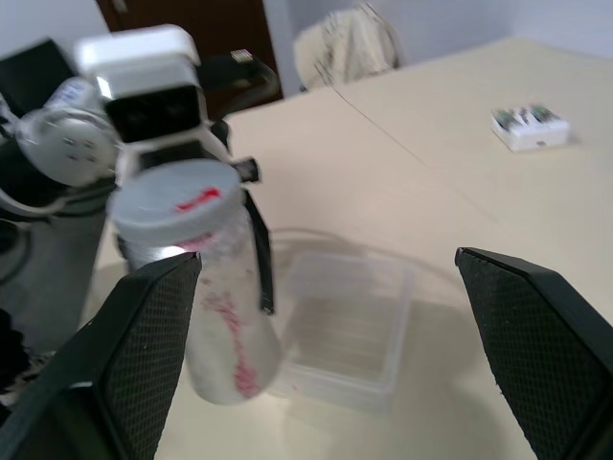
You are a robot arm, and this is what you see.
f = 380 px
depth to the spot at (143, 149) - 0.187 meters
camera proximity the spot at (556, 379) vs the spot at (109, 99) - The spot at (556, 379)
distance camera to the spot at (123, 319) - 0.064 meters
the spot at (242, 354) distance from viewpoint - 0.163 meters
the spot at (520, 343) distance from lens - 0.074 meters
